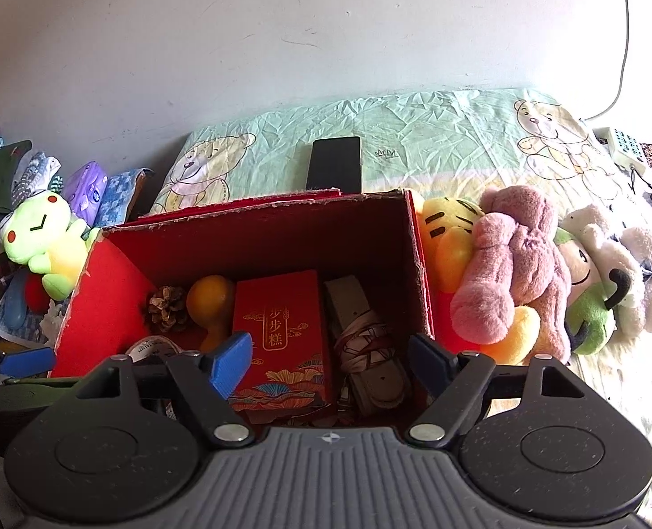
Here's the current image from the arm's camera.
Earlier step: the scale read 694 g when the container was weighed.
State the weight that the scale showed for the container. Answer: 694 g
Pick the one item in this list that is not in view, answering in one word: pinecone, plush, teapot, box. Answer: Teapot
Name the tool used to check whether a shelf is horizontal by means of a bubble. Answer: A spirit level
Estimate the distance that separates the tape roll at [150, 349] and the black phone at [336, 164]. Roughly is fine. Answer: 33 centimetres
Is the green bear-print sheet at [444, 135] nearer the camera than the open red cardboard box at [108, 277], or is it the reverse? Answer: The open red cardboard box
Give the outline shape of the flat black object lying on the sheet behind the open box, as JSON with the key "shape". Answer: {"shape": "rectangle"}
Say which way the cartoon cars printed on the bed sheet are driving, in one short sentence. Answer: The sheet is printed with cartoon bears, not cars.
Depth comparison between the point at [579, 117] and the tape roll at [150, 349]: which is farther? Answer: The point at [579, 117]
